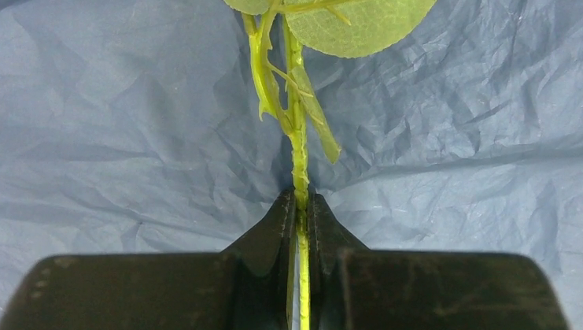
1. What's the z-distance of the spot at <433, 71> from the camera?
11.6 centimeters
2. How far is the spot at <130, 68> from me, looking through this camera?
12.5 centimeters
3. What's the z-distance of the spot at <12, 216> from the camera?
15.2 centimeters
